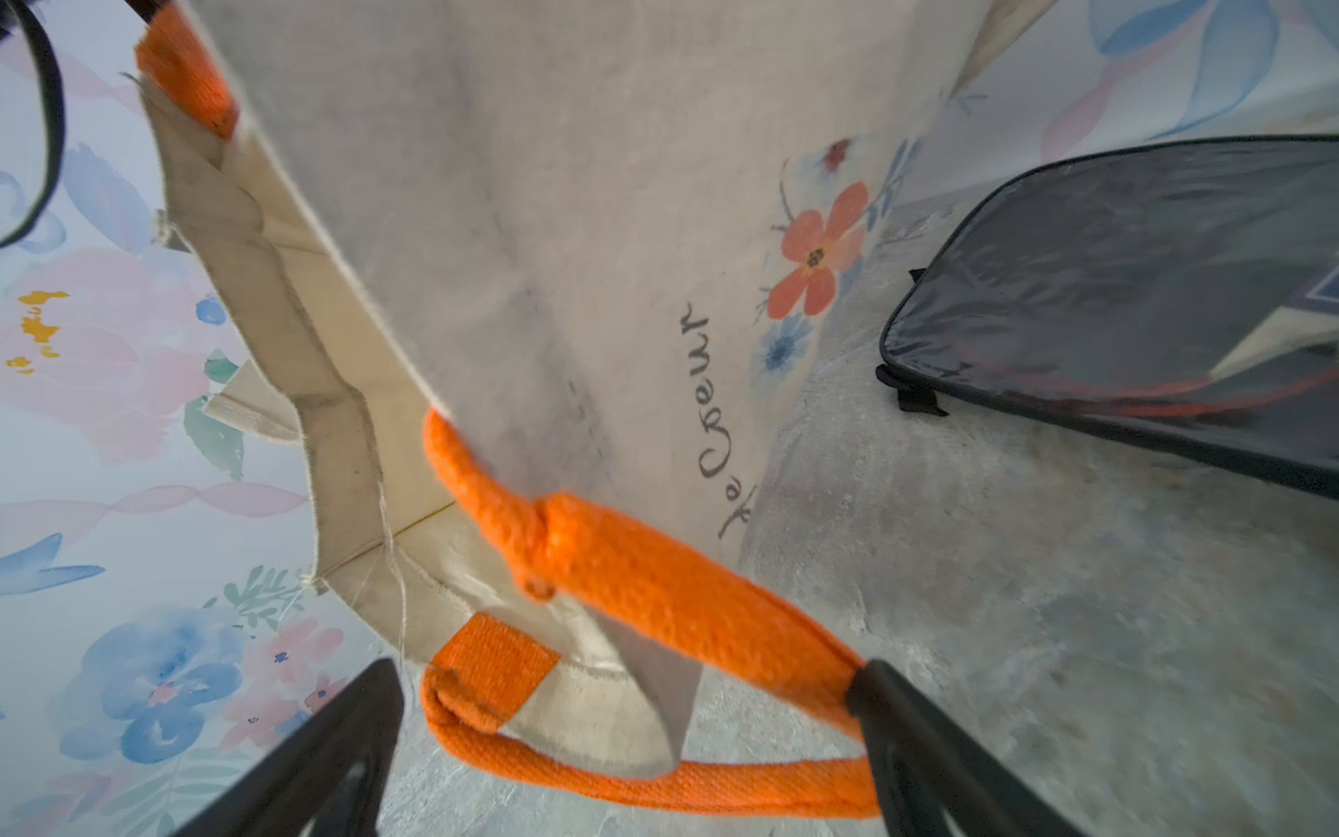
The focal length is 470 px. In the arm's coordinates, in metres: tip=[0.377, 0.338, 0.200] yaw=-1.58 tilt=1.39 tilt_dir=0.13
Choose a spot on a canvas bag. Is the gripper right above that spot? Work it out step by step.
Canvas bag: at (593, 280)
Going straight down, the gripper lands at: (759, 760)
Error right in the image ~ 0.027 m (measured parallel to the ground, though from here the point appears left of the landing spot)
Error up in the image ~ 0.050 m
Image right, in the arm's axes = (cos(yaw), sin(yaw)) = (cos(-1.58), sin(-1.58)) = (-0.009, -1.000)
Image up, in the arm's axes = (-sin(yaw), cos(yaw)) = (1.000, -0.009)
Move = error right * image right + error up * image up = 0.027 * (-0.009, -1.000) + 0.050 * (1.000, -0.009) = (0.050, -0.027) m
Goal = tip + move = (0.377, 0.338) + (0.050, -0.027) = (0.427, 0.311) m
Length of the move = sqrt(0.050**2 + (-0.027)**2) = 0.057 m
Lined up (within 0.02 m)? 0.057 >= 0.02, so no
